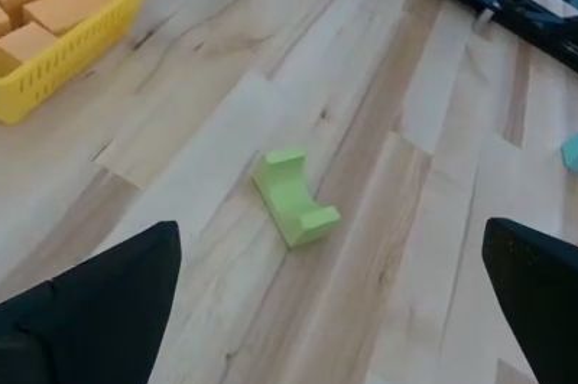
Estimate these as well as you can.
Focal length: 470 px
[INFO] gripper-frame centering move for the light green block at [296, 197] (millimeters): left: 6 and down: 79
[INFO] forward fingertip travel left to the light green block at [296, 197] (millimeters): 201
